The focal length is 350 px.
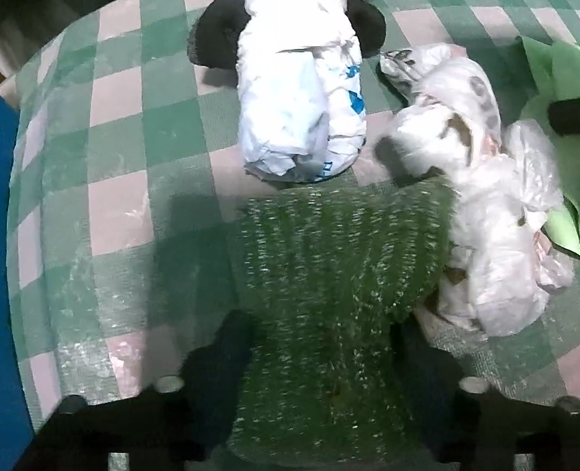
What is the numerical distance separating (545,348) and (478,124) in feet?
0.326

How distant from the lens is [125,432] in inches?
2.41

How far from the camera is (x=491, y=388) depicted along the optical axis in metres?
0.068

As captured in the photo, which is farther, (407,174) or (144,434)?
(407,174)

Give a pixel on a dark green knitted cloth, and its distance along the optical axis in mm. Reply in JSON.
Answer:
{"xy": [333, 276], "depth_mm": 109}

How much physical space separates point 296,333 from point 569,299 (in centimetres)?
12.6

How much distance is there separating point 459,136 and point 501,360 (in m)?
0.091

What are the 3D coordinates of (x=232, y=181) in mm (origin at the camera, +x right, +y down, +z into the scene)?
(-25, -23, 144)

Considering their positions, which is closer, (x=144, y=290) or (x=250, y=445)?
(x=250, y=445)

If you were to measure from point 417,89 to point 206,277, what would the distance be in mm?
107

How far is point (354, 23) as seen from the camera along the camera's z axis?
13.5 cm

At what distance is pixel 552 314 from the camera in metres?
0.118

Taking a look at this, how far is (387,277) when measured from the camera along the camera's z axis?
0.330 feet

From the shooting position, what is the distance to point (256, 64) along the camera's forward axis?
10.9 cm

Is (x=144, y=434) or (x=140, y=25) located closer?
(x=144, y=434)

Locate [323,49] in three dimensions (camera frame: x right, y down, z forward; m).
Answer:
(0.011, -0.065, 0.108)

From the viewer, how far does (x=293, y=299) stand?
114 millimetres

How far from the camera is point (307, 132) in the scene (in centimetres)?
10.8
